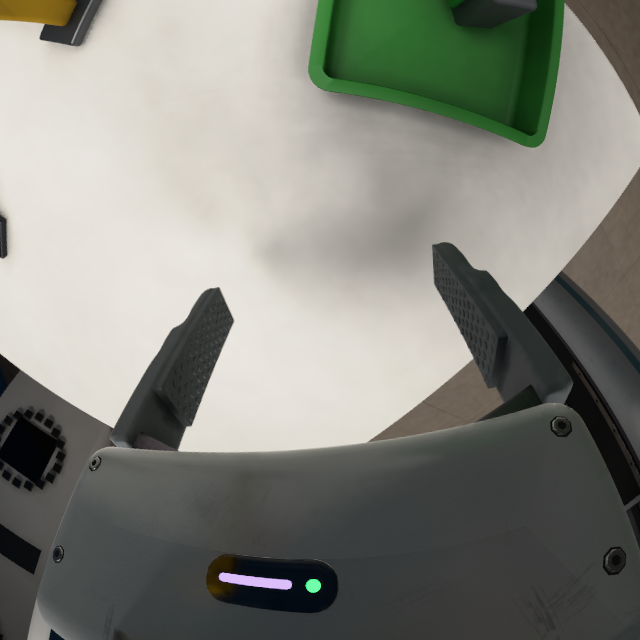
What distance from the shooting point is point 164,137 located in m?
0.160

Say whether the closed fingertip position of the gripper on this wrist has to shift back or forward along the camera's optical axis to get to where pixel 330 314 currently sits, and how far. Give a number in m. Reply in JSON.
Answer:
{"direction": "forward", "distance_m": 0.096}

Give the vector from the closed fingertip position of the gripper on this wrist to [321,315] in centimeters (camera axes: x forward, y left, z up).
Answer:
(9.7, 0.2, -1.4)

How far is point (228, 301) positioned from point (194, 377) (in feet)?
0.433

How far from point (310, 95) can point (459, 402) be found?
160.2cm

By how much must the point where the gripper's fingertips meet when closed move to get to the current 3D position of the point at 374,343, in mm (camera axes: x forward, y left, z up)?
(112, -44, -37)

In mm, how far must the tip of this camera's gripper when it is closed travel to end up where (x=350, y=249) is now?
73

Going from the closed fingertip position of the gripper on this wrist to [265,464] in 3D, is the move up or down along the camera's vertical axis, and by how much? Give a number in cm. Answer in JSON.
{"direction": "down", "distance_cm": 4.2}

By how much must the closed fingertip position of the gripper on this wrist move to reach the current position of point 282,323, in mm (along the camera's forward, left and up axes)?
(103, 33, -20)

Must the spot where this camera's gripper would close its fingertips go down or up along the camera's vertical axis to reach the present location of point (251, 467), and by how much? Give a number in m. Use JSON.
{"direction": "down", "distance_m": 0.042}

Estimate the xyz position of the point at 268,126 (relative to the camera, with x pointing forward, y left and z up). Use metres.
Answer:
(0.159, 0.032, 0.119)

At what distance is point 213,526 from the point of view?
0.125 ft

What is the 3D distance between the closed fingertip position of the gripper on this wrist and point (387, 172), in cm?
9.2

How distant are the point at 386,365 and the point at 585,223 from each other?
0.737 feet

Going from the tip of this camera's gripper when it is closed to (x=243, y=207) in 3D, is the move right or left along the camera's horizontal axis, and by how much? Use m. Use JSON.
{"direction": "left", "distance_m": 0.054}

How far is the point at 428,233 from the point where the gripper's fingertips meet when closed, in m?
0.100

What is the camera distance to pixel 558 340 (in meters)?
0.433

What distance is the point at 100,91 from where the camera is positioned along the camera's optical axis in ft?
0.433

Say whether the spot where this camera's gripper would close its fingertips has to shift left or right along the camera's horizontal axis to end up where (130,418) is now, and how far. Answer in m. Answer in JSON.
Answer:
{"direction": "left", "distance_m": 0.063}

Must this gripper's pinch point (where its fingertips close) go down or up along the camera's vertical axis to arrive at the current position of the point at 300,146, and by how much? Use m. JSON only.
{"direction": "up", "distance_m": 0.090}
